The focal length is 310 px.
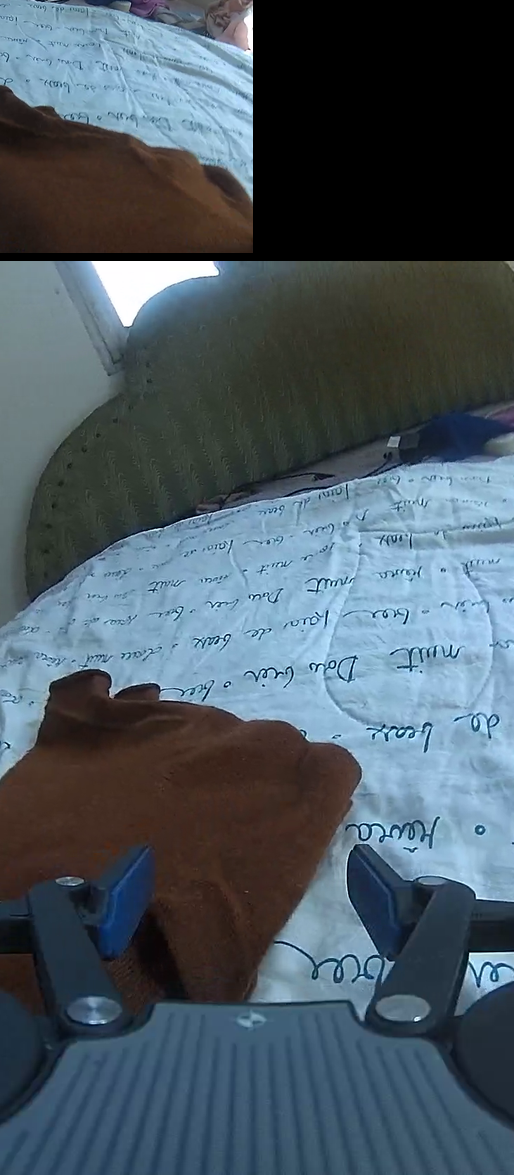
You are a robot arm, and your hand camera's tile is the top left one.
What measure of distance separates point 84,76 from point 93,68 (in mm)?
30

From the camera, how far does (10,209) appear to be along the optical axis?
179 mm

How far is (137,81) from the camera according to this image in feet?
1.50

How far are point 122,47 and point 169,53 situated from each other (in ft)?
0.33

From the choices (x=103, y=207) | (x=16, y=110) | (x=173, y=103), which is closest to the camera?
(x=103, y=207)

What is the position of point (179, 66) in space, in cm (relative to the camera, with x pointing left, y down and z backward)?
(-9.4, -11.0, -55.1)

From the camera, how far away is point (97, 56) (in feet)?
1.56

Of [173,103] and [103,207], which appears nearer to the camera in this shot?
[103,207]

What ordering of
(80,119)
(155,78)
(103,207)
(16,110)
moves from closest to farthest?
1. (103,207)
2. (16,110)
3. (80,119)
4. (155,78)

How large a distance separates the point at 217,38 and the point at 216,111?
670mm

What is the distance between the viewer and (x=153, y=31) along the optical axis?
649 mm

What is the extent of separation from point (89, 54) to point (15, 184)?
317mm

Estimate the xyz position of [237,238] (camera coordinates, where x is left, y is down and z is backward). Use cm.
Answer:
(-8.1, 7.7, -20.3)

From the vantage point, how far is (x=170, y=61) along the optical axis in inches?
22.05

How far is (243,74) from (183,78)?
0.20m

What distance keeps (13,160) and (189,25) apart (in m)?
1.17

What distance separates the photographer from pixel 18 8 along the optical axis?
525 millimetres

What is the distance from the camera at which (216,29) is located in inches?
43.57

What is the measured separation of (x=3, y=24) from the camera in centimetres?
47.2

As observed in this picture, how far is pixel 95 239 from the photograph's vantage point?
0.559 feet

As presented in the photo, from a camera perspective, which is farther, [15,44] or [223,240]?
[15,44]

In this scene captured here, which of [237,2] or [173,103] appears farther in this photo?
[237,2]

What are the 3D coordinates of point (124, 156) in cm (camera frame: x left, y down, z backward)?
(0.2, 2.6, -27.0)
